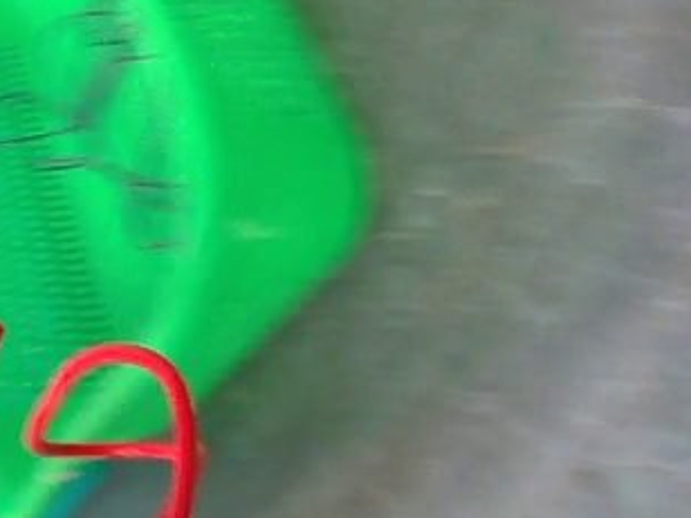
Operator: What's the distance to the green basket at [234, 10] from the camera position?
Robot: 11.7 inches
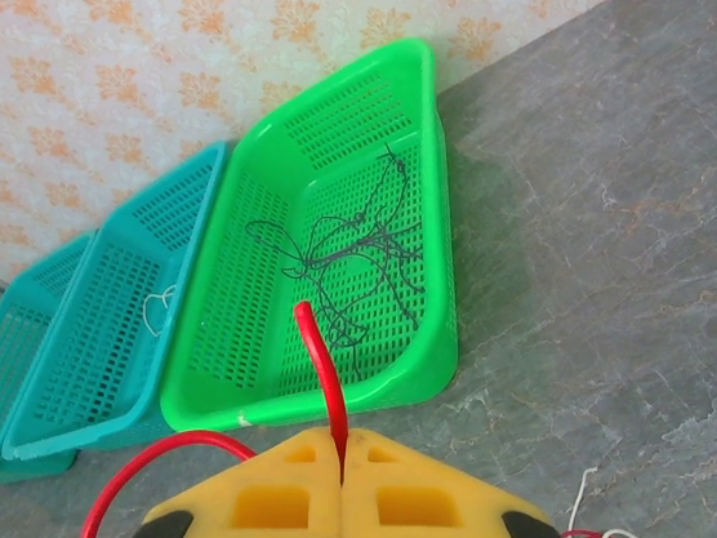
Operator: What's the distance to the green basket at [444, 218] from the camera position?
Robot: 13.6 inches
